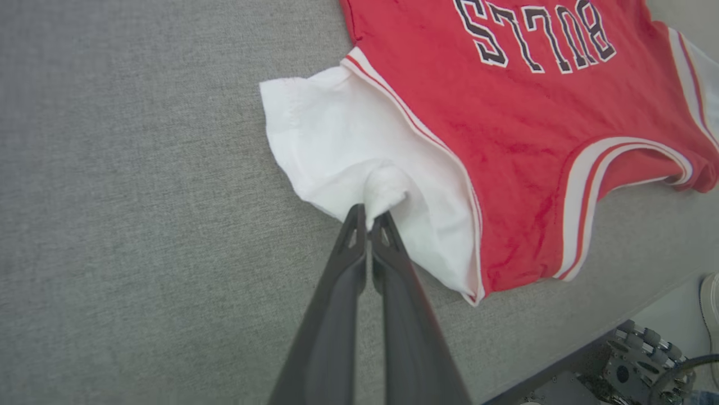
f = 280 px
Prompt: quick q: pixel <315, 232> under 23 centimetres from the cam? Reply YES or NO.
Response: YES

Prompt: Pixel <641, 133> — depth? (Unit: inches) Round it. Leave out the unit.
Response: 8

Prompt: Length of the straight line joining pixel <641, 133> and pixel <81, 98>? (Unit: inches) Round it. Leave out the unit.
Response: 14

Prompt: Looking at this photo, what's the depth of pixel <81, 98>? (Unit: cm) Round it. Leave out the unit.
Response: 13

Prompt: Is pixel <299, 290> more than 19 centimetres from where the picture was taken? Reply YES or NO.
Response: NO

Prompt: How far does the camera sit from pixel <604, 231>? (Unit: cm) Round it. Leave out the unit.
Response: 19

